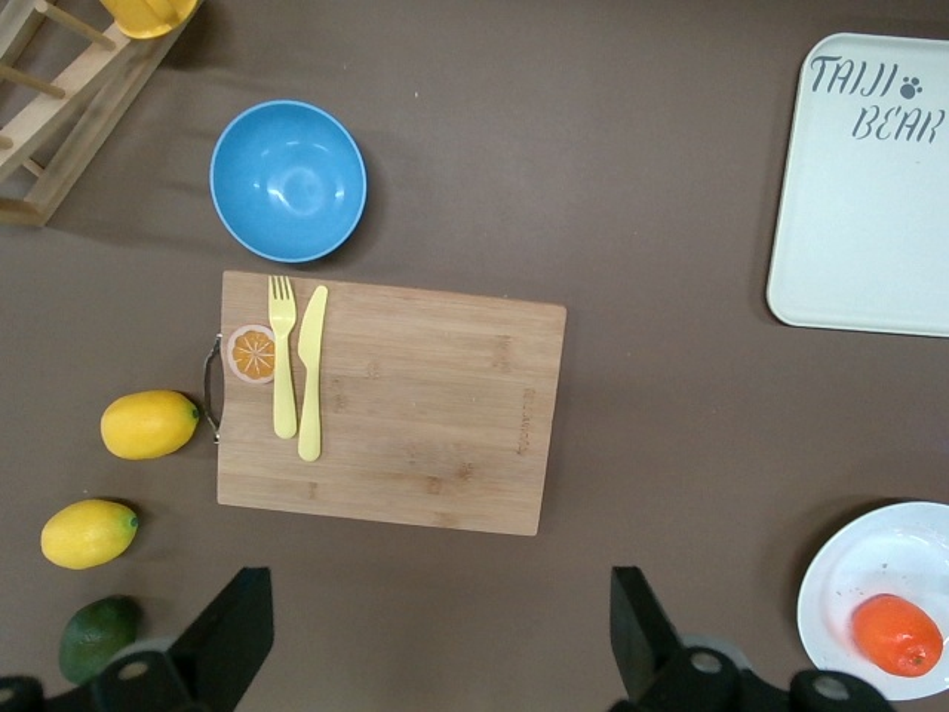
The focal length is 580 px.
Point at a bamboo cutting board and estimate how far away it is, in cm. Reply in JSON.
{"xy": [387, 399], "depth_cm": 57.0}
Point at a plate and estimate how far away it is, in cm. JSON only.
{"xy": [856, 571], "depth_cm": 61.2}
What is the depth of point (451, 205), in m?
0.552
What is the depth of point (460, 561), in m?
0.611
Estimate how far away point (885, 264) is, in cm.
56.1
